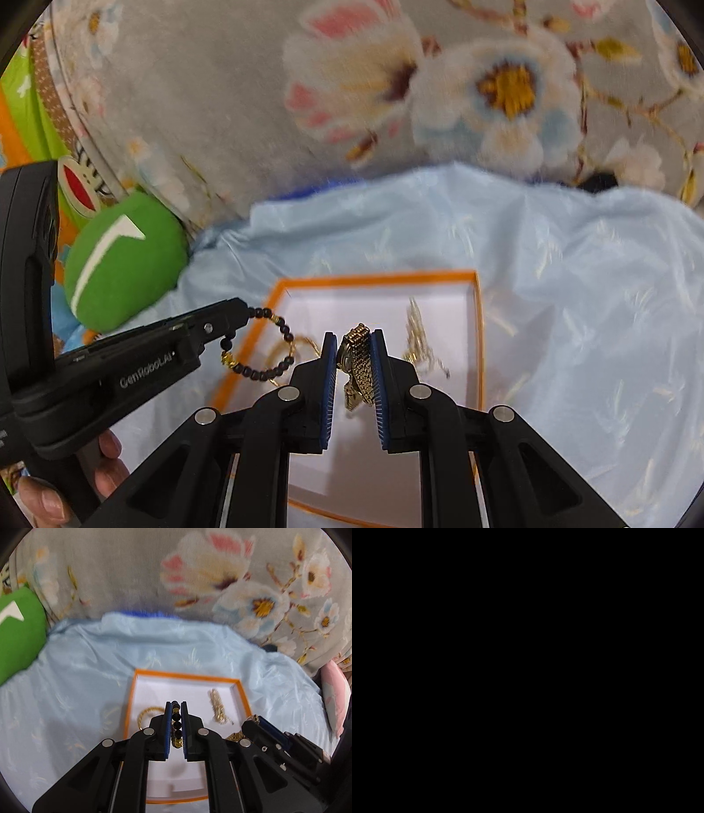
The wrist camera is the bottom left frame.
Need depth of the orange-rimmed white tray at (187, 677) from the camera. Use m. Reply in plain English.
Along the camera's viewing axis, the orange-rimmed white tray at (187, 677) is 0.244 m out.

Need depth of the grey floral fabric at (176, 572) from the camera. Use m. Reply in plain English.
Along the camera's viewing axis, the grey floral fabric at (176, 572) is 0.220 m out.

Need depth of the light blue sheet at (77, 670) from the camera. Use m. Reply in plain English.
Along the camera's viewing axis, the light blue sheet at (77, 670) is 0.220 m out.

